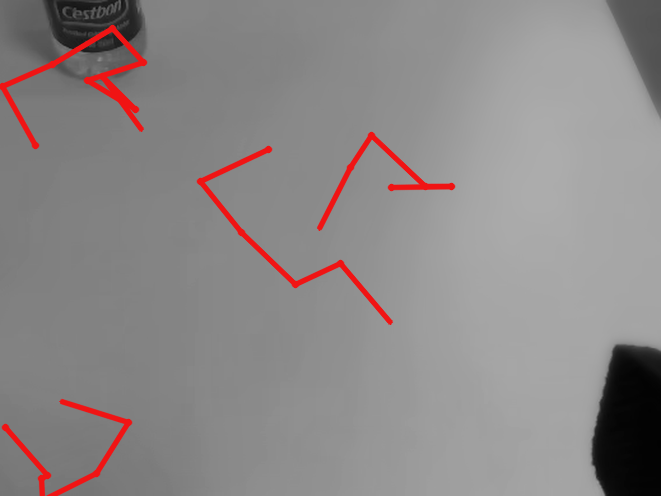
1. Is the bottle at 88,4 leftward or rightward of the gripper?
Relative to my fingers, the bottle at 88,4 is on my left.
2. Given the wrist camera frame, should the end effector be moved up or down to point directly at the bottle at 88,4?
Judging by the wrist camera, the tool tip reaches alignment with the bottle at 88,4 by moving up.
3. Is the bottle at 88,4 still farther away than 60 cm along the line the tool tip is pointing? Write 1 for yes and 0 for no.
0
